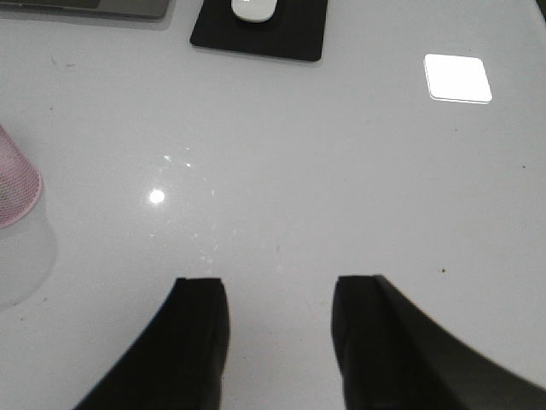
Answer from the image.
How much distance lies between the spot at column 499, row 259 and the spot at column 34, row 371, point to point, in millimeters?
Roughly 404 mm in a straight line.
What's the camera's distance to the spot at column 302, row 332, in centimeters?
I'd say 34.7 cm.
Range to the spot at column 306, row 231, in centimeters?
The depth is 39.6 cm.
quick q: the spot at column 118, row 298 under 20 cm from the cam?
nope
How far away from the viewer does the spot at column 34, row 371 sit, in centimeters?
Depth: 32.4 cm.
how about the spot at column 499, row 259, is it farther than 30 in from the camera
nope
